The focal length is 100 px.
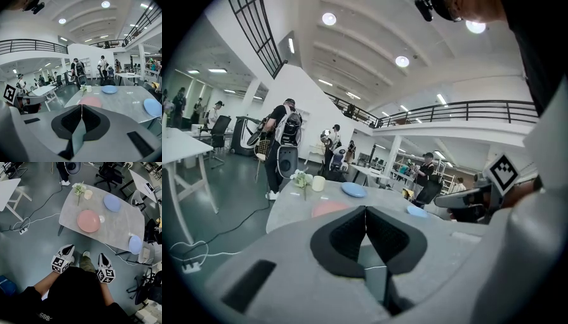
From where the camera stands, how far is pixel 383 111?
791.5 centimetres

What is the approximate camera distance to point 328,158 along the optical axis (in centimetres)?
167.9

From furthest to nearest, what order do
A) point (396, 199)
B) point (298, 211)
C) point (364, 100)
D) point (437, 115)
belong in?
1. point (364, 100)
2. point (437, 115)
3. point (396, 199)
4. point (298, 211)

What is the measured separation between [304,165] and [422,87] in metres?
6.148

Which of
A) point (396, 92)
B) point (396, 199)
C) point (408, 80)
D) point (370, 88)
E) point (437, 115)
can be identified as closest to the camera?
point (396, 199)

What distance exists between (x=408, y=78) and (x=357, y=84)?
3.688 metres

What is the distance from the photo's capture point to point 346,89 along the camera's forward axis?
6795 mm

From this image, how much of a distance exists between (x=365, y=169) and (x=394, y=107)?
22.904 ft

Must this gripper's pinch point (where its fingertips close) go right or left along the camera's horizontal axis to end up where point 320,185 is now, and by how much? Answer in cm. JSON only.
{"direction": "left", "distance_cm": 32.3}

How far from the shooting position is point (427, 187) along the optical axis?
1723 mm

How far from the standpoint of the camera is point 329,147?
166.4cm

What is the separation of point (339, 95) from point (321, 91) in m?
4.727

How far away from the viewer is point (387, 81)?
5032 mm

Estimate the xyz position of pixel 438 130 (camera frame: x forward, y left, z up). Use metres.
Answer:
(2.573, -2.394, 0.963)

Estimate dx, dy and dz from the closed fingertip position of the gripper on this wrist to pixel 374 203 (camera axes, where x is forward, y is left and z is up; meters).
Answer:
(0.631, -0.069, -0.306)

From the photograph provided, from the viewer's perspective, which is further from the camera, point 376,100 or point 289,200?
point 376,100

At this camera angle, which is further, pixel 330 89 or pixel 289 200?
pixel 330 89

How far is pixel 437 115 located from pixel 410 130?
4.012 feet

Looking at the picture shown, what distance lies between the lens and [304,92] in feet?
9.399

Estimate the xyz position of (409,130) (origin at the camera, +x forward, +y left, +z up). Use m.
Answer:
(3.632, -1.842, 1.196)

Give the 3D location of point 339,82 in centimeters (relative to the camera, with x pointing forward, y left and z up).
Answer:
(608.4, 196.8, 604.6)

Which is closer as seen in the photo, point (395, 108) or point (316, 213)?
point (316, 213)

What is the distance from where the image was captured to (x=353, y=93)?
23.234 ft

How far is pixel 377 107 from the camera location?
6891 mm

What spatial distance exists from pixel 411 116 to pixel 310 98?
180.18 inches

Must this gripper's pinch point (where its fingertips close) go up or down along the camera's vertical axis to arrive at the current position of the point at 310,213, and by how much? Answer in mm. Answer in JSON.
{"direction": "down", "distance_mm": 218}

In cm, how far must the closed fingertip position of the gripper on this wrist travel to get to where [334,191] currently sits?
69.5
